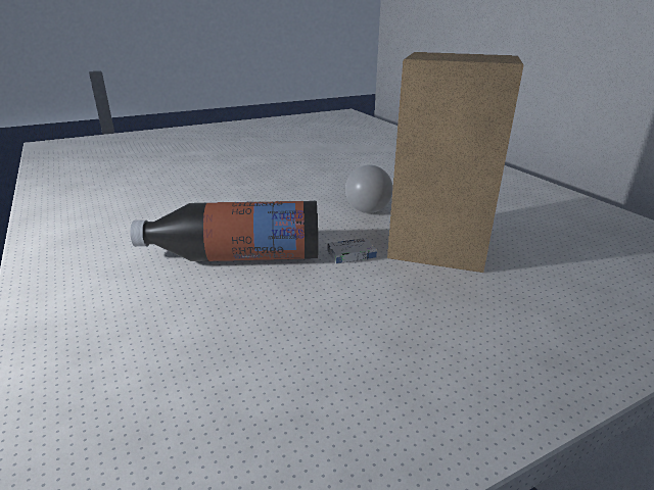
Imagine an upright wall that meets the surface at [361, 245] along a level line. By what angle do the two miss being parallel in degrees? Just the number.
90
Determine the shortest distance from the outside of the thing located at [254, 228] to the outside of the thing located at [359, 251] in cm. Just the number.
1.3
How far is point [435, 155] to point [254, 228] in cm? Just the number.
20.3
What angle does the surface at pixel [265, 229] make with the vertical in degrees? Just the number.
29
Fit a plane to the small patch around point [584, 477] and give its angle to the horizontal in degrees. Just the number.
90
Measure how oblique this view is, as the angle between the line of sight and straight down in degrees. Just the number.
62
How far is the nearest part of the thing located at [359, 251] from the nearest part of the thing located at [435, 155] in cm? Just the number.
1.3
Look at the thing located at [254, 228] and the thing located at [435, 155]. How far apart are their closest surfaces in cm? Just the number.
8.2
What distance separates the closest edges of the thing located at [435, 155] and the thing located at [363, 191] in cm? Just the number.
3.9
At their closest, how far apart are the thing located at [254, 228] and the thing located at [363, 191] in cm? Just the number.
8.8
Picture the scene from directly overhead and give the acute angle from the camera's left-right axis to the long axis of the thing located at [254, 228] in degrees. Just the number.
4
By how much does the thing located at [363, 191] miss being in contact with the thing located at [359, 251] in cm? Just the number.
7.5
